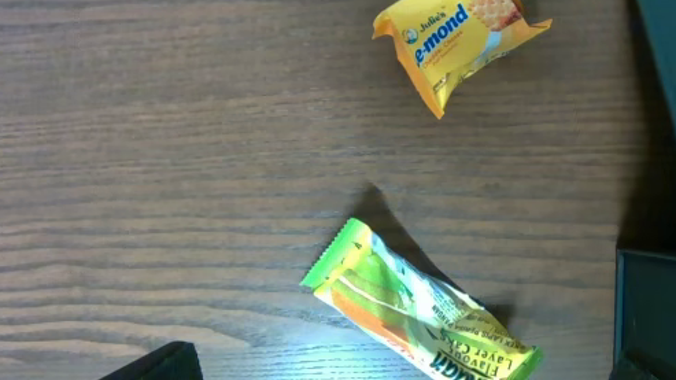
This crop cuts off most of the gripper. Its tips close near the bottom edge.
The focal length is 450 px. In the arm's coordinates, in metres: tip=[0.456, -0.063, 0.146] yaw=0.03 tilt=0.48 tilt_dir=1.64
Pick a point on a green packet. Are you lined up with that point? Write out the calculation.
Green packet: at (405, 306)
Going straight down, the gripper lands at: (404, 283)
Gap right in the image ~ 0.001 m
Gap up in the image ~ -0.011 m
Image right, in the arm's axes = (cos(yaw), sin(yaw)) = (cos(0.03), sin(0.03)) = (1.000, 0.030)
Image up, in the arm's axes = (-sin(yaw), cos(yaw)) = (-0.030, 1.000)
Move = gap right * image right + gap up * image up = 0.001 * (1.000, 0.030) + (-0.011) * (-0.030, 1.000) = (0.001, -0.011) m
Target = tip + move = (0.456, -0.063) + (0.001, -0.011) = (0.457, -0.074) m
Length of the move = sqrt(0.001**2 + (-0.011)**2) = 0.011 m
Lined up (within 0.02 m)? 0.011 < 0.02, so yes
